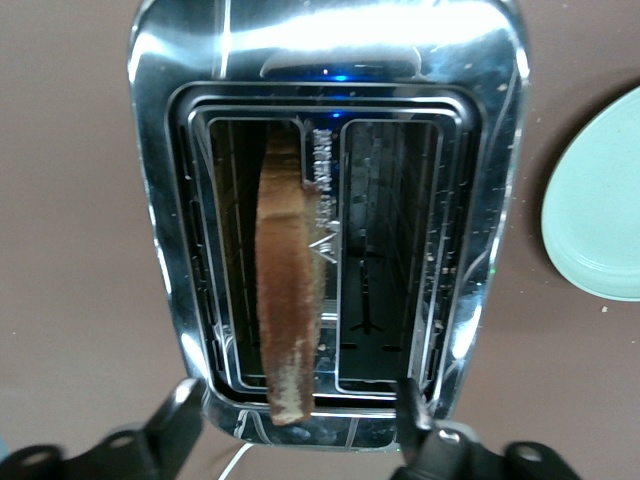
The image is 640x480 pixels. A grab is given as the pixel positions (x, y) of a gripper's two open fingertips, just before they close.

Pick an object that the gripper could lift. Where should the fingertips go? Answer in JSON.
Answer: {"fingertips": [[246, 303], [346, 301]]}

